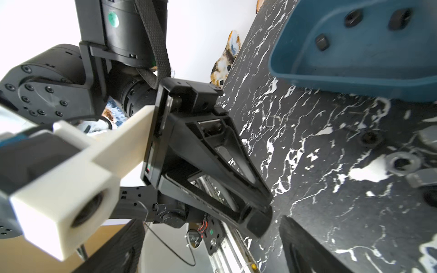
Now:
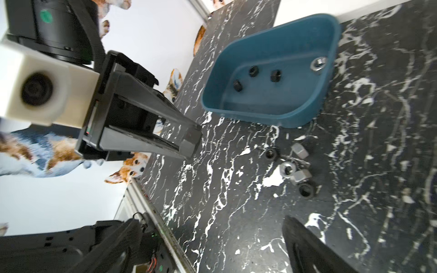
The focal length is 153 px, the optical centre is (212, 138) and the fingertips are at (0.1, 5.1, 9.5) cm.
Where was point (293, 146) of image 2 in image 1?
[424, 131]
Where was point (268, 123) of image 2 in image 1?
[371, 94]
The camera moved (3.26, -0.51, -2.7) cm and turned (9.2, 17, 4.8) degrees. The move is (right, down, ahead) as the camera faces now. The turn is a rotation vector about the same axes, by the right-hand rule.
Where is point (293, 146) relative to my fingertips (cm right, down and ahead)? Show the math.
Same point in image 1: (424, 131)
Lens distortion: small
Corrected for the turn = (424, 131) rotated by (-9.2, -17, -4.8) degrees = (328, 143)
Disparity in x = 328 - 293 = 35 px
Pixels from centre = 328 - 212 = 116 px
Depth = (focal length * move right - pixels from centre * move ahead) / disparity = (153 * 3.26 - 116 * (-2.7)) / 35 = (498.78 - (-313.2)) / 35 = 811.98 / 35 = 23.2 cm
Right of the camera = (x - centre x) * depth / focal length = (293 - 212) * 23.2 / 153 = 12.3 cm
Down from the camera = (y - centre y) * depth / focal length = (146 - 138) * 23.2 / 153 = 1.2 cm
From the fingertips = (right, down, depth) - fingertips = (12.3, 1.2, 23.2) - (0.1, 5.1, 9.5) = (12.2, -3.9, 13.7) cm
If I closed now, would that point be between the fingertips? no
